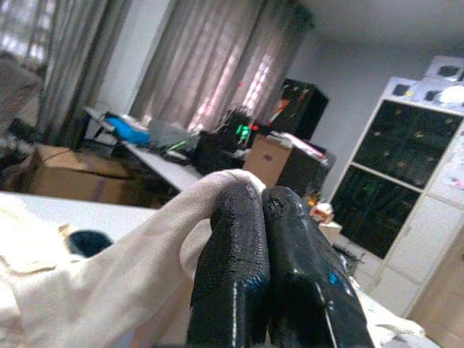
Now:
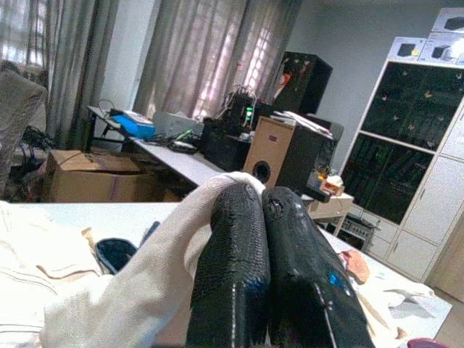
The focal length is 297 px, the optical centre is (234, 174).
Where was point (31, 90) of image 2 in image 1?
[26, 80]
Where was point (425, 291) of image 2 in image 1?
[414, 330]
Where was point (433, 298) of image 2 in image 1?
[422, 338]
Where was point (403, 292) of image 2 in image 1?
[393, 328]
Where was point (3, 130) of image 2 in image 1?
out of view
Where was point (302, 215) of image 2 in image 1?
on the gripper
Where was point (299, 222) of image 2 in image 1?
on the gripper
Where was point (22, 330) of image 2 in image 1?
out of view
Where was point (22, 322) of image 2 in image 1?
out of view
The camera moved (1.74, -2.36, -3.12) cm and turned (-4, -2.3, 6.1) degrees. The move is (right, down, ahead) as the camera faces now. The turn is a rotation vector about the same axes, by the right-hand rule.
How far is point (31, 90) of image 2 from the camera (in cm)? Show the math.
In image 1: (26, 80)
Lens distortion: small
With the camera's turn undone = (26, 80) rotated by (4, 2.3, -6.1) degrees = (29, 82)
Shift in y = 82 − 90 = -8 px, too small to triangulate
Depth ≈ 114.2 cm
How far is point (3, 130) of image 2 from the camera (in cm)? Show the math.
In image 1: out of view, so can't triangulate
Depth ≈ 110.9 cm
